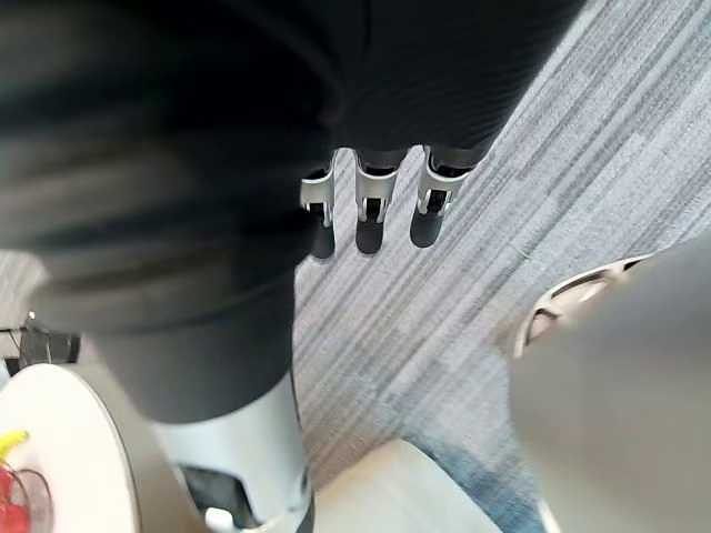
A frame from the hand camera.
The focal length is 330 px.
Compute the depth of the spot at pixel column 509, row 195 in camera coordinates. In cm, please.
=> 52.6 centimetres
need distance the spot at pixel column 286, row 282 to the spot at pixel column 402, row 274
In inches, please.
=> 20.8 inches
